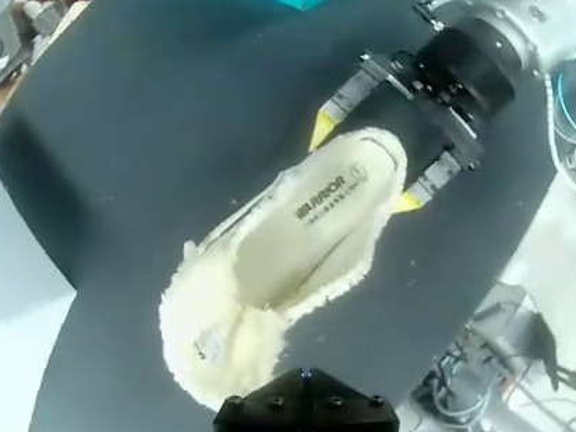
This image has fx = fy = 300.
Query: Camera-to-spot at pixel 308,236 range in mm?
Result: About 249 mm.
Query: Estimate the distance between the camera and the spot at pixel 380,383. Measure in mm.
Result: It's about 270 mm away.
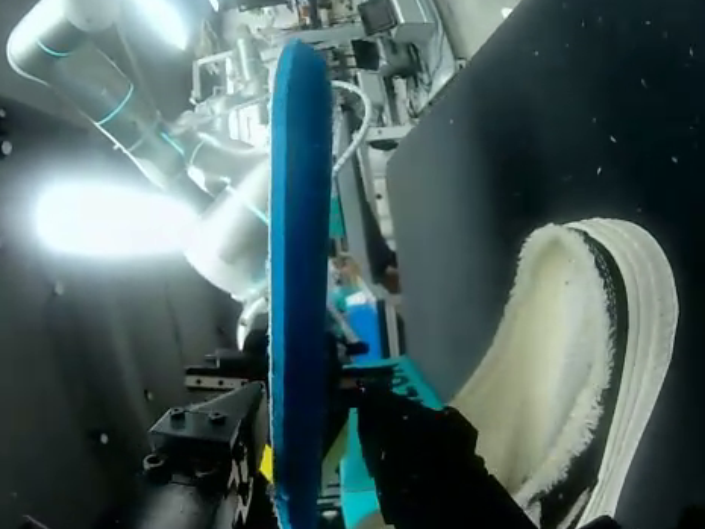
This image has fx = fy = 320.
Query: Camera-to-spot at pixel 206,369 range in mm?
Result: About 182 mm.
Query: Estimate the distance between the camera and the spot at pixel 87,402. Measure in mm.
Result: It's about 1945 mm away.
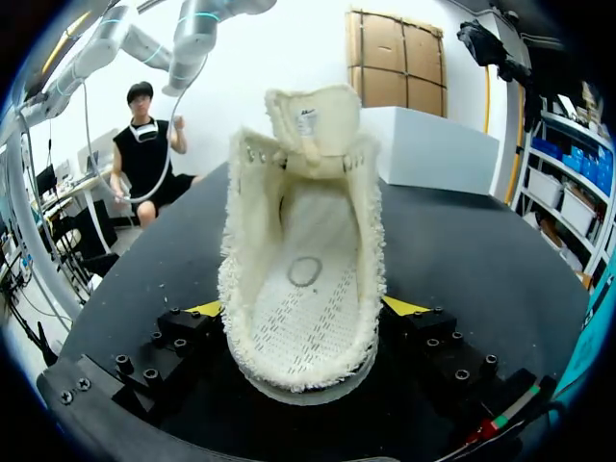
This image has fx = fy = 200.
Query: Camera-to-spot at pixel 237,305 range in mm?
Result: About 73 mm.
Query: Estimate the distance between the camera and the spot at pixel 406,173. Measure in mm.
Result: It's about 333 mm away.
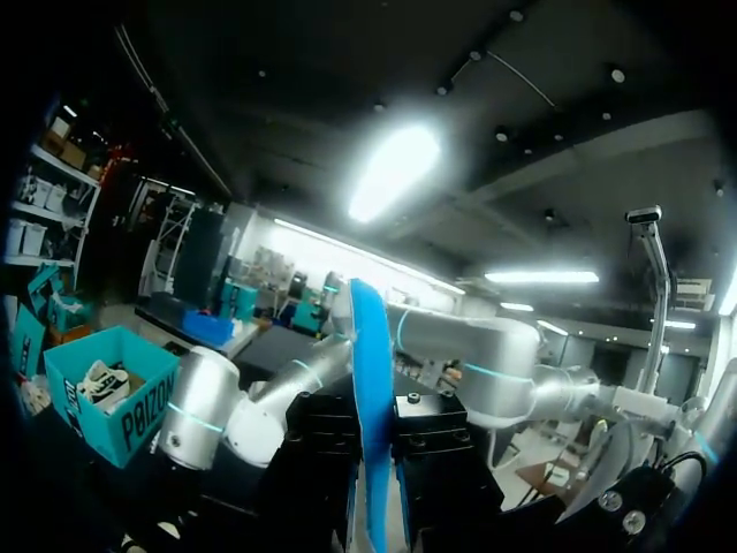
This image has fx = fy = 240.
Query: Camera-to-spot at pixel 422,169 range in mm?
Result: About 2860 mm.
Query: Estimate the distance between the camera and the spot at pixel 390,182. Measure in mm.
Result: It's about 2803 mm away.
